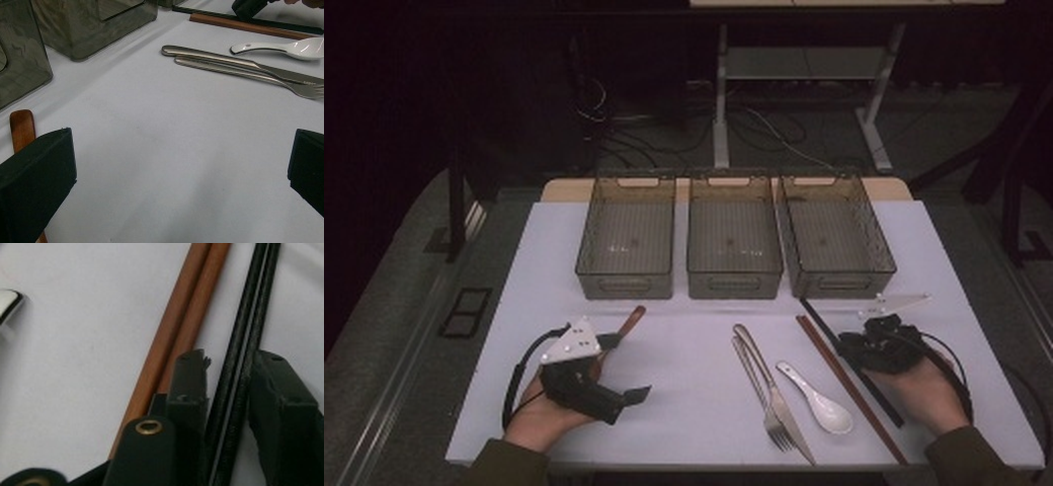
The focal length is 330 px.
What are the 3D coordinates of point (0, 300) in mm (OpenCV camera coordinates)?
(-62, -25, 131)

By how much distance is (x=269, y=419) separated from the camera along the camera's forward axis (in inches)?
2.90

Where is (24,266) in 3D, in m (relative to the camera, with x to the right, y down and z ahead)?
(-0.059, -0.043, 0.145)

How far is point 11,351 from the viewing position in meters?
0.132

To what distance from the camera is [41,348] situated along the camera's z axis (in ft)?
0.429

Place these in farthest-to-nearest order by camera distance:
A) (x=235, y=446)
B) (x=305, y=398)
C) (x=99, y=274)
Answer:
(x=99, y=274) → (x=235, y=446) → (x=305, y=398)

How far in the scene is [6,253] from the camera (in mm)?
149

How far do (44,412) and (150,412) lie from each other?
0.055 m

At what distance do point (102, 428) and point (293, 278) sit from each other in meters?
0.095

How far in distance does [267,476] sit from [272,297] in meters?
0.076

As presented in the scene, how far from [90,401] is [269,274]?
0.085 metres

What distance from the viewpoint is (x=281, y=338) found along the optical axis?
0.390 ft

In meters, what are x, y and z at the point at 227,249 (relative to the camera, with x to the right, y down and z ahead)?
(0.028, -0.049, 0.133)

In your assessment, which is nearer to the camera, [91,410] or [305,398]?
[305,398]

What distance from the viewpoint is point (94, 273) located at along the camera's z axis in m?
0.138

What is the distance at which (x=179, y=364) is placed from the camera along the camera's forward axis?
0.088 meters

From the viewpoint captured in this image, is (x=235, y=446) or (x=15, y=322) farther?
(x=15, y=322)

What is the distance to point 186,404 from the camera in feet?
0.233

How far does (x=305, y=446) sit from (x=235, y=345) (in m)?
0.057

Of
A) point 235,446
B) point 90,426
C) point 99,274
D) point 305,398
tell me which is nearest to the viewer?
point 305,398

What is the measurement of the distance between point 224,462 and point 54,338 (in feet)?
0.262

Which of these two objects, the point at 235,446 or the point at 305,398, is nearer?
the point at 305,398

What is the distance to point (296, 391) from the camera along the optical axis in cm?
7.1
